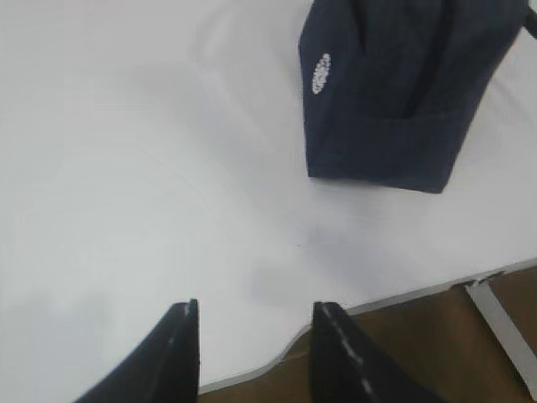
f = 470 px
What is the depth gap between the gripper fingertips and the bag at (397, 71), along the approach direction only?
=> Approximately 249 mm.
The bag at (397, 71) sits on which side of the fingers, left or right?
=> Pretty sure it's right.
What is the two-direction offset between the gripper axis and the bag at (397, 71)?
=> Move 104 mm right and 46 mm up.
